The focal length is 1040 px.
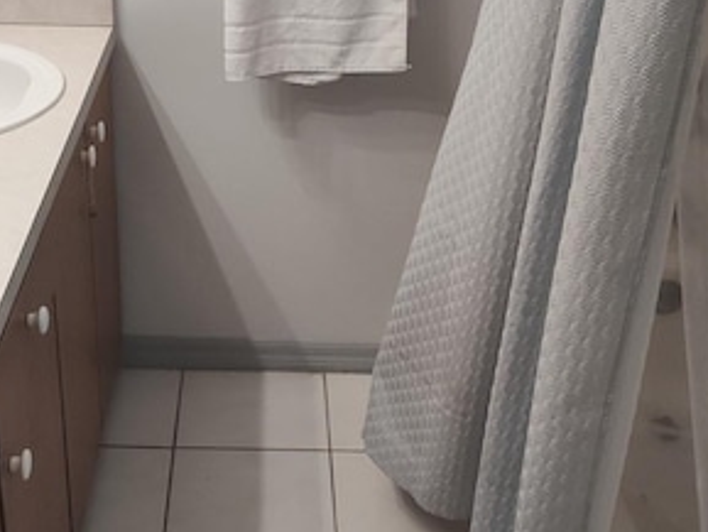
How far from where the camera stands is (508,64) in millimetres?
1406

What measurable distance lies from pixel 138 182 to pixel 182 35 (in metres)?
0.33

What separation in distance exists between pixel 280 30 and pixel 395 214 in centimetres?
49

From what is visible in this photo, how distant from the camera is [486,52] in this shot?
148cm

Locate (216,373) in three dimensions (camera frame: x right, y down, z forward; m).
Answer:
(-0.30, 0.23, 2.30)

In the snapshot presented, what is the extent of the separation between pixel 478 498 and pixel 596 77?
2.16 feet

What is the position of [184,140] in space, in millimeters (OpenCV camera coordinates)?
(-332, -246, 2019)

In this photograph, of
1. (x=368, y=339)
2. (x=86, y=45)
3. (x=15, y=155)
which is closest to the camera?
(x=15, y=155)

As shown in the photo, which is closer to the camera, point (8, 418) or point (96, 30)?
point (8, 418)

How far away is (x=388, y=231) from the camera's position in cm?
215

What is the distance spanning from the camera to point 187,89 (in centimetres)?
196

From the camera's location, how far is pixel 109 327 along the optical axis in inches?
79.8

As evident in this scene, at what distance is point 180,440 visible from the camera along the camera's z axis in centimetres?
210

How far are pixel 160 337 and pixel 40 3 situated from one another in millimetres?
778

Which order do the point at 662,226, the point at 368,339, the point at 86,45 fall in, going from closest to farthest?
the point at 662,226 < the point at 86,45 < the point at 368,339

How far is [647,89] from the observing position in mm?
1059

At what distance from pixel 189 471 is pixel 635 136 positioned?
1.24m

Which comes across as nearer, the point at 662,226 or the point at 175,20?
the point at 662,226

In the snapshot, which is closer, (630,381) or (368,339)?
(630,381)

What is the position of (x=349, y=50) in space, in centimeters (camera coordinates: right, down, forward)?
(-1, -38, 183)

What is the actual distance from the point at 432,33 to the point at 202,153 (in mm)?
502

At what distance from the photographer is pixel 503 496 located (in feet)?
4.86

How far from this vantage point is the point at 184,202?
209 cm
